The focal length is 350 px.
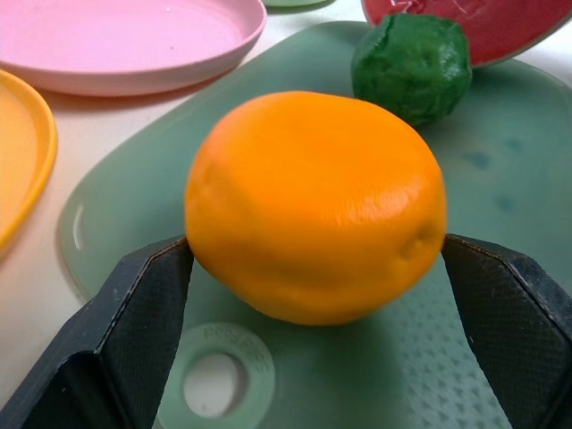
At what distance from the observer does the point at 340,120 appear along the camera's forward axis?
0.302 ft

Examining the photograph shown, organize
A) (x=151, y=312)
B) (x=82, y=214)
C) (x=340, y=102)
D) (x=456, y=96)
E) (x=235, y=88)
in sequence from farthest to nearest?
(x=235, y=88) → (x=456, y=96) → (x=82, y=214) → (x=340, y=102) → (x=151, y=312)

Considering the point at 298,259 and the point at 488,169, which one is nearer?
the point at 298,259

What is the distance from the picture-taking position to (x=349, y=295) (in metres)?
0.08

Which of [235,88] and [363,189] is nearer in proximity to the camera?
[363,189]

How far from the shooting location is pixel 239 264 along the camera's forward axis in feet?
0.27

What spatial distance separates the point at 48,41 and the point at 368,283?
28.1 centimetres

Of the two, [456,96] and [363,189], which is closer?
[363,189]

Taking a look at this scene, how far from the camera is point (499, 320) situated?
0.243 ft

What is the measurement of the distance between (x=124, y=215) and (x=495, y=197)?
16.8 centimetres

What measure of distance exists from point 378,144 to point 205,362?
83mm

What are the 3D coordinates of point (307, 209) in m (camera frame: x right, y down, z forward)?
(0.004, -0.001, 0.073)

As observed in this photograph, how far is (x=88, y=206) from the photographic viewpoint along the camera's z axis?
0.15 m

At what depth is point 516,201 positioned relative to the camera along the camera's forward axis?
166mm

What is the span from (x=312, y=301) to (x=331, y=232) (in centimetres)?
1.8

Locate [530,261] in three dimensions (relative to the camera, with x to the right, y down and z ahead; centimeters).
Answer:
(5.1, 1.0, 7.3)

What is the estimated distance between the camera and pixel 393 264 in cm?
8.0

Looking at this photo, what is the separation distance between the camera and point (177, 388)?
0.10 m

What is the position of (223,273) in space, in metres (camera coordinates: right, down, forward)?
(-0.015, 0.014, 0.086)

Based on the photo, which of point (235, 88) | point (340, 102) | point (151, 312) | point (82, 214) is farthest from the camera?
point (235, 88)

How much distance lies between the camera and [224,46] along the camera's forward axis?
25.7 centimetres

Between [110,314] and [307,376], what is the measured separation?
0.223ft
